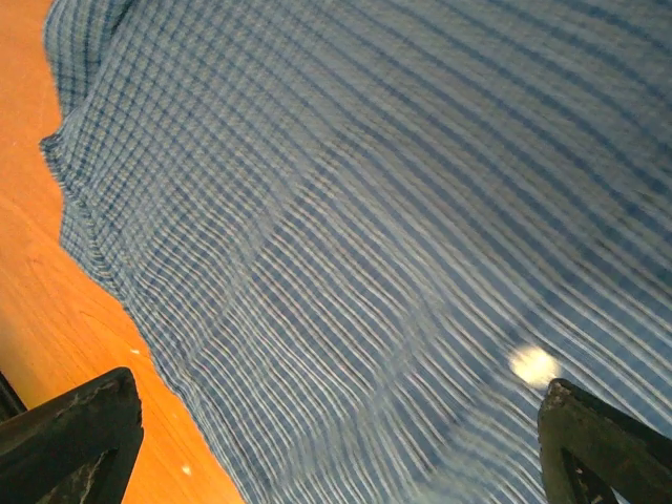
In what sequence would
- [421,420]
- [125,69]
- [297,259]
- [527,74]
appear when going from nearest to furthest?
[527,74] < [421,420] < [297,259] < [125,69]

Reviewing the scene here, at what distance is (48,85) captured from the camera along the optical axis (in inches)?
12.27

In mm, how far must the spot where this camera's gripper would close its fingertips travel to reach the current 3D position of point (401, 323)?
84

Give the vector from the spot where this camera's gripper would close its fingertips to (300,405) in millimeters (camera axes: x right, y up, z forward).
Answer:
(-19, -45, 108)

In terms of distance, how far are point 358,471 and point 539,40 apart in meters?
0.193

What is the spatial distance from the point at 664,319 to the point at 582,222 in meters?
0.039

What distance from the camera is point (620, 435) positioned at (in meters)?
0.070

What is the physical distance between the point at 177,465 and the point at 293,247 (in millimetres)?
165

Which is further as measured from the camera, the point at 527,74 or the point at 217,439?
the point at 217,439

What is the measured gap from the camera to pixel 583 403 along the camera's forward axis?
0.264ft

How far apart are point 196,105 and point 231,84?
0.027 m

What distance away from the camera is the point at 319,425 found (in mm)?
199

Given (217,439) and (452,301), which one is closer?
(452,301)

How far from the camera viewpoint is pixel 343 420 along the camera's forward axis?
192 millimetres

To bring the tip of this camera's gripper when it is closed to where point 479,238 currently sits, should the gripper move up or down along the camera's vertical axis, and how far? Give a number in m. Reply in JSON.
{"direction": "up", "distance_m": 0.037}

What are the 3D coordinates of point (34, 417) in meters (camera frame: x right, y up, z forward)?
(-0.051, -0.029, 0.069)

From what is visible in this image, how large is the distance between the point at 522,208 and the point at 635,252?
0.124 ft

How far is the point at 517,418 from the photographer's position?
153mm

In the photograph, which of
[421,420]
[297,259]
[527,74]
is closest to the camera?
[527,74]

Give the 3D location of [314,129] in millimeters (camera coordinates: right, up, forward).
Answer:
(-10, 57, 193)

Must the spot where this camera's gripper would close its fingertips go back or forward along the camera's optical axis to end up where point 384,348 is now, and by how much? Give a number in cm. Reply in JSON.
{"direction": "forward", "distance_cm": 8.4}

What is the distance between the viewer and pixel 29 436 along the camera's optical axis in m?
0.064

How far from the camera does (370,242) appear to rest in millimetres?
181

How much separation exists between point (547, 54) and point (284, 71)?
11.7 cm

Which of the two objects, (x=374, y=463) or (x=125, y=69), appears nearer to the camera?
(x=374, y=463)

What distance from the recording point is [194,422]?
24.4cm

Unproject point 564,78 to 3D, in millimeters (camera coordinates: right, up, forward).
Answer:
(80, 60, 141)
